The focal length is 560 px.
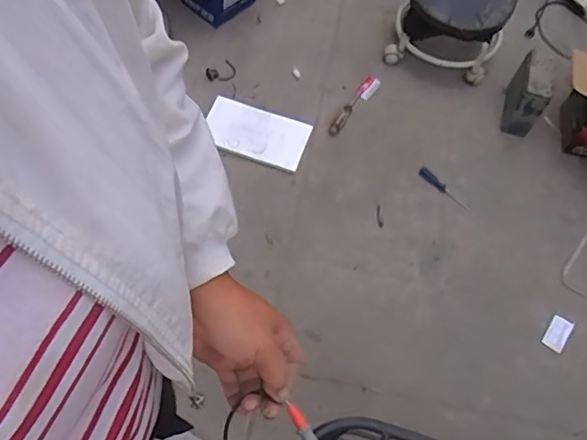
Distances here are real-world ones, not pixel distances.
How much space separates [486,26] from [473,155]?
1.314 feet

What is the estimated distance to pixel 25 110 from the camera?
7.99 inches

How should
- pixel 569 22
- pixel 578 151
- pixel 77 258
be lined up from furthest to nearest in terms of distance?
pixel 569 22, pixel 578 151, pixel 77 258

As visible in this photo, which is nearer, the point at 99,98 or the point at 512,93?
the point at 99,98

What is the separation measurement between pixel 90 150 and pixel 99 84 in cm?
3.1

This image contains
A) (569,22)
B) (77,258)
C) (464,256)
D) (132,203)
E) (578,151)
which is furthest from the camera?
(569,22)

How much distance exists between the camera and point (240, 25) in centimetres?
195.6

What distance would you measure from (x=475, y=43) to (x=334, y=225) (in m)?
0.768

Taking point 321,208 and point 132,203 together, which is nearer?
point 132,203

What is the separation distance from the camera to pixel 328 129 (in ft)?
5.583

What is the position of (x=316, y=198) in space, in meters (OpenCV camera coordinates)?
(0.062, -0.059, 1.608)

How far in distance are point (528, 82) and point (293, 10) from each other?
865 mm

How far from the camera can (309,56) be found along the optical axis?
1.850 meters

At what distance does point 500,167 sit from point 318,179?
0.504 meters

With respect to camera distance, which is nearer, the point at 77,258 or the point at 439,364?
the point at 77,258

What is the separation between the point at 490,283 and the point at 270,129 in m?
0.759

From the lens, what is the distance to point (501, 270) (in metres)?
1.524

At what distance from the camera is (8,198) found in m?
0.200

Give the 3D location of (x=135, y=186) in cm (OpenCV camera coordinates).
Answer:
(-7.3, -1.5, 25.3)

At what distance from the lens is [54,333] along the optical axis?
221 mm

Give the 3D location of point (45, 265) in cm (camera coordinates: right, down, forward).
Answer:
(-10.0, 1.8, 21.7)

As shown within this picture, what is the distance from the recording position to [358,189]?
160.3 cm

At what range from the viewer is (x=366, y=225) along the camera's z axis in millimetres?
1543
